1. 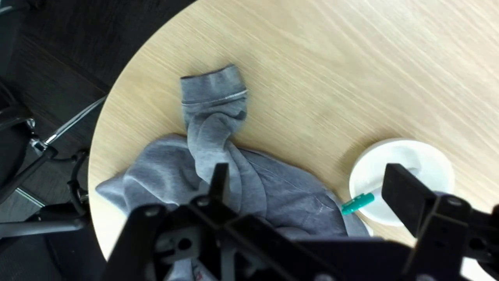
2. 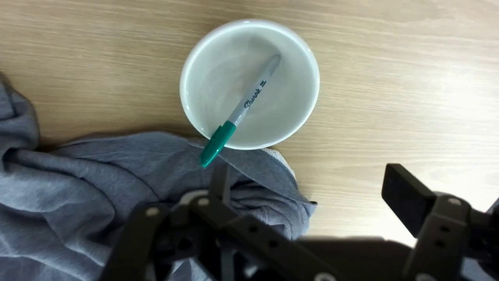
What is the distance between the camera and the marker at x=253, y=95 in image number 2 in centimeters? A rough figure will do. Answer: 29 centimeters.
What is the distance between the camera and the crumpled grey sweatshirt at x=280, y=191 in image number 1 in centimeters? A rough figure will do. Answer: That's 48 centimeters.
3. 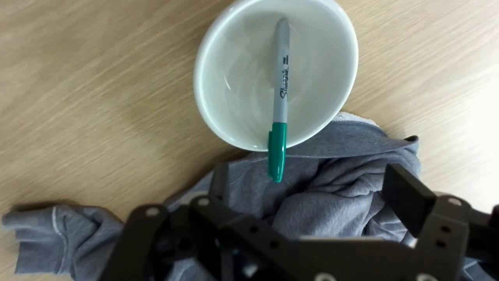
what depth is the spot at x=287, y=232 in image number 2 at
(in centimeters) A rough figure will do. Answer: That's 37 centimeters.
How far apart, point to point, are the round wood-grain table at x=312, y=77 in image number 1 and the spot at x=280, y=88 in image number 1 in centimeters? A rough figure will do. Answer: Straight line: 5 centimeters.
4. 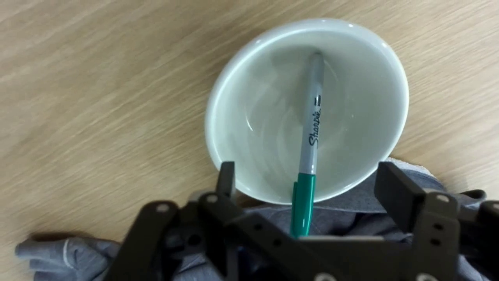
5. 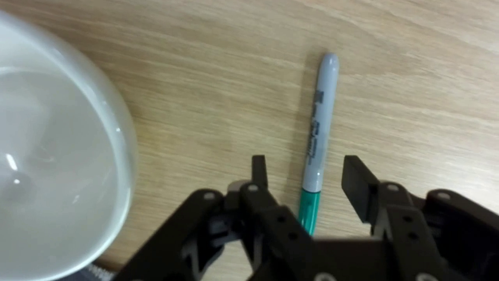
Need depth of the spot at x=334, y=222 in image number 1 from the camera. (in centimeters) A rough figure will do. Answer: Roughly 47 centimeters from the viewpoint.
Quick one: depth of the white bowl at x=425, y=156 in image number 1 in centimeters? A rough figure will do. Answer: Around 39 centimeters.
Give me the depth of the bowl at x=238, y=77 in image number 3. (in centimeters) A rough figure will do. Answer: 27 centimeters.
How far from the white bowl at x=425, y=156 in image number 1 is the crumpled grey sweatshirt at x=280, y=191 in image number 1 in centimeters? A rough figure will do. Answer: It comes to 22 centimeters.
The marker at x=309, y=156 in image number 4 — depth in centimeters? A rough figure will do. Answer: Looks like 20 centimeters.
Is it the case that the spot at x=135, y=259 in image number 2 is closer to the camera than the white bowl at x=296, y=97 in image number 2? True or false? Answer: True
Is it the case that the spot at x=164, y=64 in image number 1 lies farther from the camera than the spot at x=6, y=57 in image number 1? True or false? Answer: False
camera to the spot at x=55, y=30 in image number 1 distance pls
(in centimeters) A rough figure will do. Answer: The depth is 128 centimeters.
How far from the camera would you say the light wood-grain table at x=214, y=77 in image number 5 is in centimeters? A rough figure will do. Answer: Estimated at 17 centimeters.
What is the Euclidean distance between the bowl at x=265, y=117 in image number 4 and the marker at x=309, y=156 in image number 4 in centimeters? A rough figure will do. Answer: Estimated: 6 centimeters.
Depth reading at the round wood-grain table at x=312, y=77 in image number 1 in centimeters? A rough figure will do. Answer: The camera is 42 centimeters from the round wood-grain table at x=312, y=77 in image number 1.
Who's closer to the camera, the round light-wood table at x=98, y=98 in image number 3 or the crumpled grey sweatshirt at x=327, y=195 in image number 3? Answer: Looks like the round light-wood table.
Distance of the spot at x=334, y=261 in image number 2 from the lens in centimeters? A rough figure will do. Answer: Its depth is about 9 centimeters.
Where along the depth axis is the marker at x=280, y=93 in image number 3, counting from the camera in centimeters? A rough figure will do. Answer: Maybe 24 centimeters.
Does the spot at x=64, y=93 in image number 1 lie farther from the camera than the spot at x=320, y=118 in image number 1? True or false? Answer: True
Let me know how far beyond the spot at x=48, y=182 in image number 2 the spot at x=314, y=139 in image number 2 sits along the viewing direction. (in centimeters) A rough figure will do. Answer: The spot at x=314, y=139 in image number 2 is farther by 8 centimeters.
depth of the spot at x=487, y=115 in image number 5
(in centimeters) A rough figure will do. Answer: Looks like 18 centimeters.
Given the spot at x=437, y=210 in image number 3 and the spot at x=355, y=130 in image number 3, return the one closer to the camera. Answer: The nearer one is the spot at x=437, y=210 in image number 3.
